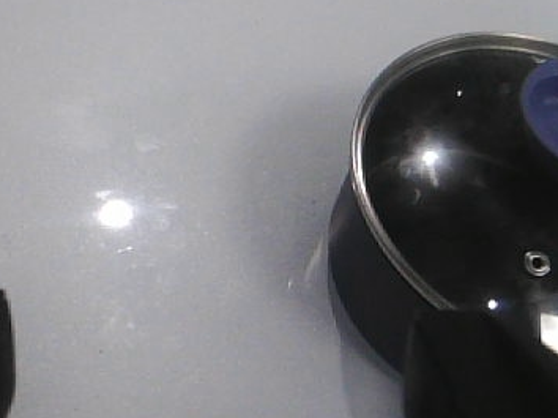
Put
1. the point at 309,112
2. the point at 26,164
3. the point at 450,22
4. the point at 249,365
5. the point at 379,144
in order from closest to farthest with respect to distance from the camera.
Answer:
1. the point at 379,144
2. the point at 249,365
3. the point at 26,164
4. the point at 309,112
5. the point at 450,22

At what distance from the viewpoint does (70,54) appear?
466mm

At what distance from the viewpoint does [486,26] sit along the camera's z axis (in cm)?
52.8

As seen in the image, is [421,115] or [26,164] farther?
[26,164]

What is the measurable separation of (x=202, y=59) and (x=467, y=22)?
0.183 meters

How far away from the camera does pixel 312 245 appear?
0.424 meters

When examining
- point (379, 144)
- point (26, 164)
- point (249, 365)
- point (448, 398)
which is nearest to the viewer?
point (448, 398)

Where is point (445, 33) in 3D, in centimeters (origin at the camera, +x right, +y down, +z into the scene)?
(11.0, -11.6, 51.9)

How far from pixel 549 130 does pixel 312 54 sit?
0.695 ft

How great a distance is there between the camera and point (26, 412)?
356mm

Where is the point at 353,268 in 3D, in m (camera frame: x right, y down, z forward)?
(0.035, 0.028, 0.372)

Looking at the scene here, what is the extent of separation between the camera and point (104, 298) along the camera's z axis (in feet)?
1.280

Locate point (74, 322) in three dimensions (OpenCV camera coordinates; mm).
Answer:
(-102, 57, 381)

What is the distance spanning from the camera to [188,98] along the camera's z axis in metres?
0.463

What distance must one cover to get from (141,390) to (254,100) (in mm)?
189

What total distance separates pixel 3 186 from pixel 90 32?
123 mm

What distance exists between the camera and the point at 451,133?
36.3 centimetres

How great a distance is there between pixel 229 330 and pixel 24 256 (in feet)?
0.371

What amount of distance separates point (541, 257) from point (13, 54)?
32.0cm

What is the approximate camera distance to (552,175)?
312mm

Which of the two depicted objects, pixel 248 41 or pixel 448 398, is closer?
pixel 448 398

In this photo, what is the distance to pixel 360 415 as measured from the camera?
382 millimetres

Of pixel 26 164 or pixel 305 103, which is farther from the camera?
pixel 305 103
